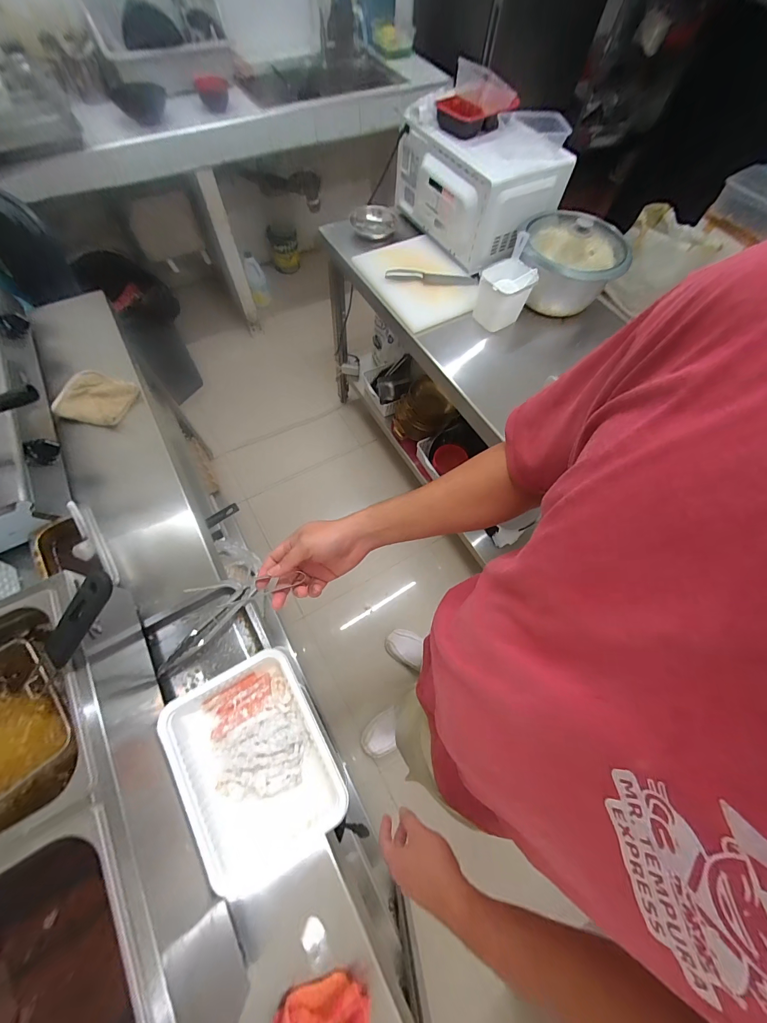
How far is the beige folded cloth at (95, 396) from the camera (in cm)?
80.9
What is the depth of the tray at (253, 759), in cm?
52.5
